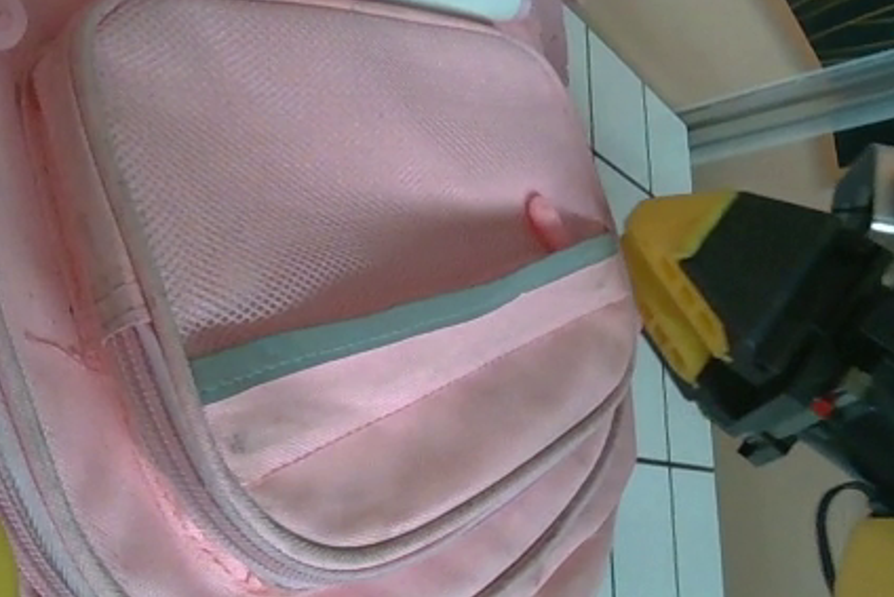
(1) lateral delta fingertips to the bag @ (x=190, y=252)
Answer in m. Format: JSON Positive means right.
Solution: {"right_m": -0.050}
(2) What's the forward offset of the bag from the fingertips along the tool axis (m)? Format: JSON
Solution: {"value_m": 0.093}
